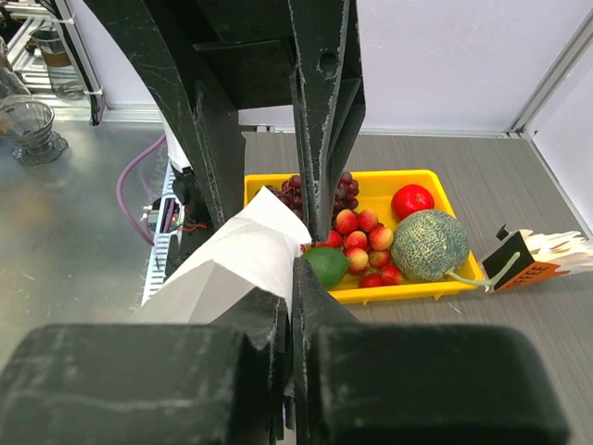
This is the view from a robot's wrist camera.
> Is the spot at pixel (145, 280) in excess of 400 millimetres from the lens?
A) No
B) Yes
B
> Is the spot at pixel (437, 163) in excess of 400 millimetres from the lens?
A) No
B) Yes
B
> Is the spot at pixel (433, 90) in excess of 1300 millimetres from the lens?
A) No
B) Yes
A
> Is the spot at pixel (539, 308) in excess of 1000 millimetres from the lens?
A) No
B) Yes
A
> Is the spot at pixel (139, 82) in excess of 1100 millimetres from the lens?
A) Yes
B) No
B
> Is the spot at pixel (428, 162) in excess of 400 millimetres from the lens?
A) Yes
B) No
A
